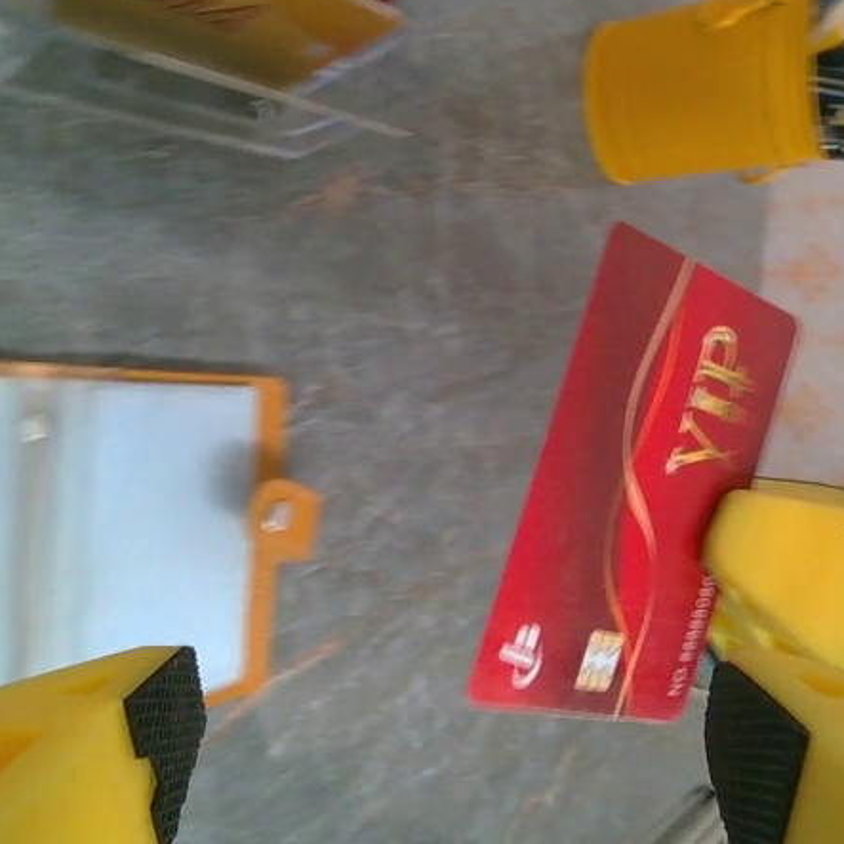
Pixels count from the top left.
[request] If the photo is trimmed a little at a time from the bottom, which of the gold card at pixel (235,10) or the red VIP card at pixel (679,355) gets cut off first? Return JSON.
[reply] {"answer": "the red VIP card"}
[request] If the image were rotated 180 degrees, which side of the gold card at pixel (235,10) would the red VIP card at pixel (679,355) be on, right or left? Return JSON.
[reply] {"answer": "left"}
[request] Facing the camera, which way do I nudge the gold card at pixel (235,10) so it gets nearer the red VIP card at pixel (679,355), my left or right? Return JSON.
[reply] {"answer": "left"}
